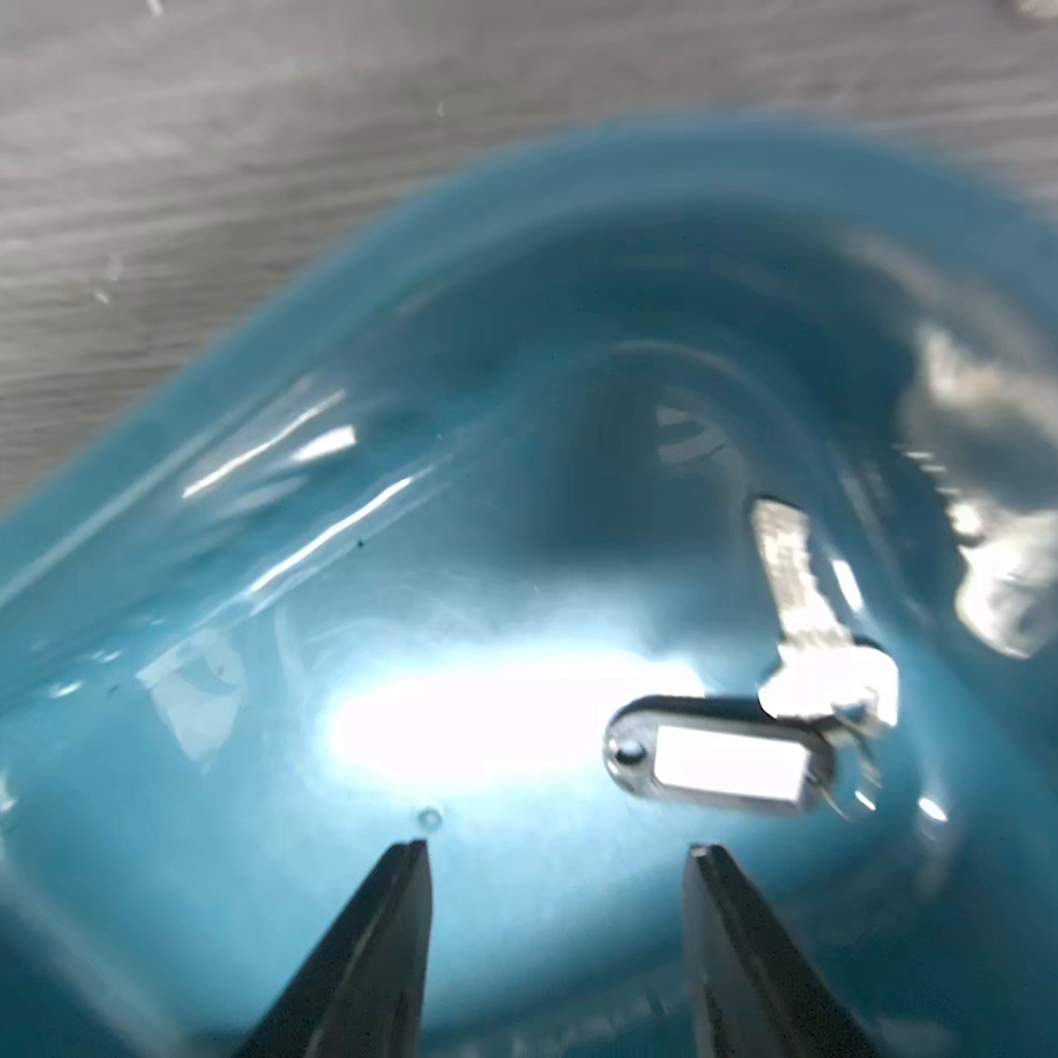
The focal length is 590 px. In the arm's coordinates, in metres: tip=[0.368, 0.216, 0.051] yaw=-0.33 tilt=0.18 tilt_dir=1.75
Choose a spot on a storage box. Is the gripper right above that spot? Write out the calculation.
Storage box: pixel (119, 641)
Going straight down, the gripper lands at: (591, 731)
Error right in the image ~ -0.104 m
Error up in the image ~ 0.015 m
Image right, in the arm's axes = (cos(yaw), sin(yaw)) = (cos(-0.33), sin(-0.33)) = (0.946, -0.324)
Image up, in the arm's axes = (-sin(yaw), cos(yaw)) = (0.324, 0.946)
Move = error right * image right + error up * image up = -0.104 * (0.946, -0.324) + 0.015 * (0.324, 0.946) = (-0.094, 0.048) m
Goal = tip + move = (0.368, 0.216) + (-0.094, 0.048) = (0.274, 0.264) m
Distance to move = sqrt((-0.094)**2 + 0.048**2) = 0.106 m
Lined up (within 0.02 m)? 0.106 >= 0.02, so no
